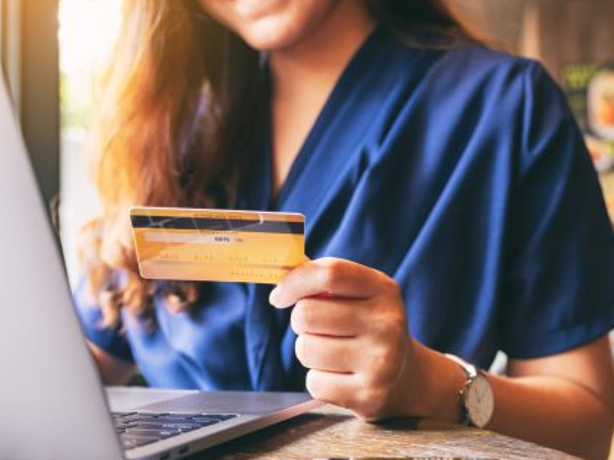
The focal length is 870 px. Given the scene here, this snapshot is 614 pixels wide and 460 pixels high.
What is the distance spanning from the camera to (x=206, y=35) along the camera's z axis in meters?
1.19

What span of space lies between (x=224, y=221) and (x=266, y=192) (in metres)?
0.56

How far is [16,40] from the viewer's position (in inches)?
64.2

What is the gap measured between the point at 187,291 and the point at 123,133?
26cm

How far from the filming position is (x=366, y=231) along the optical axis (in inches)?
37.6

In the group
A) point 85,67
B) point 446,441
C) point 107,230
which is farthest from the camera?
point 85,67

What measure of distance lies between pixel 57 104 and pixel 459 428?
49.3 inches

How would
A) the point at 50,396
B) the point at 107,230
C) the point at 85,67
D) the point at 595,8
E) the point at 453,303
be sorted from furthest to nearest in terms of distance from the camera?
the point at 595,8 → the point at 85,67 → the point at 107,230 → the point at 453,303 → the point at 50,396

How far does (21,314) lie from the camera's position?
41 centimetres

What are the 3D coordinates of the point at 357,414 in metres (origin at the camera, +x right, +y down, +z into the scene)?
(0.04, 0.14, 0.64)

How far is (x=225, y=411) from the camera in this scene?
0.65 metres

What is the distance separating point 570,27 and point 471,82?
140 inches

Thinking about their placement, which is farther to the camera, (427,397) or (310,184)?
(310,184)

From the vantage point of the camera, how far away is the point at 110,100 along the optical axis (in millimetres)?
1174

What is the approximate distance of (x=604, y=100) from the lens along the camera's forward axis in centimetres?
423

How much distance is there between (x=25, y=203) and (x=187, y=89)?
793mm

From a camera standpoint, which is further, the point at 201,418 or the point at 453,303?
the point at 453,303

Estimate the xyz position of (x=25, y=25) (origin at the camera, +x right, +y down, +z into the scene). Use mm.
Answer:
(-527, -383, 1644)

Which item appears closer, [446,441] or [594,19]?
[446,441]

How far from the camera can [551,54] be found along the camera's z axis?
4294 mm

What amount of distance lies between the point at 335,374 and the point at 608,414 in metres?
0.40

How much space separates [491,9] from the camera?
459 centimetres

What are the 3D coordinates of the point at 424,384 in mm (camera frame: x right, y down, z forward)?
(90, 119, 665)
